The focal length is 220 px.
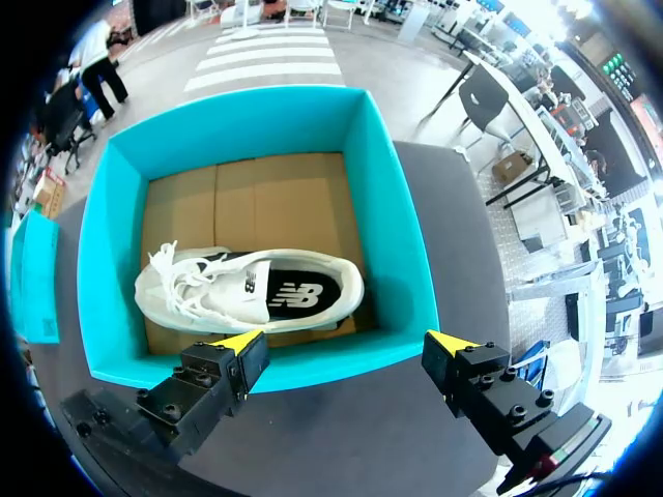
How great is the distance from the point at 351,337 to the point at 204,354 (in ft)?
0.71

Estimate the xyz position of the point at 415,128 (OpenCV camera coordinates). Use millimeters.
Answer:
(570, -1030, 1509)

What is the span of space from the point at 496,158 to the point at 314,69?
200.5cm

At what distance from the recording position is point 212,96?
0.17m

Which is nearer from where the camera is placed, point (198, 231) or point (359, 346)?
point (359, 346)

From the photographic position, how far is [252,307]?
6.63 inches

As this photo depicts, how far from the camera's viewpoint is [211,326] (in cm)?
16.4

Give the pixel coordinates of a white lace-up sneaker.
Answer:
[249,290]

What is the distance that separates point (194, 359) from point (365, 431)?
0.32m

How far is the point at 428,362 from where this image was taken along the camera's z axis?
3.82 inches

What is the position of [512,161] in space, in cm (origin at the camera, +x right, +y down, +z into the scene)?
(152.6, -86.2, 143.7)

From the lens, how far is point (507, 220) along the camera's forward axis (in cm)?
153.3

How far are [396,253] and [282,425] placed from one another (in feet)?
0.94

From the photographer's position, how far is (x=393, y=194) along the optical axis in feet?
0.69

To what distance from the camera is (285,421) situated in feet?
0.78

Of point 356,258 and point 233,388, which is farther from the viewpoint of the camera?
point 356,258

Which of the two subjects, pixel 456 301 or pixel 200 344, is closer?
pixel 200 344

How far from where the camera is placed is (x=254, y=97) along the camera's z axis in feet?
0.63
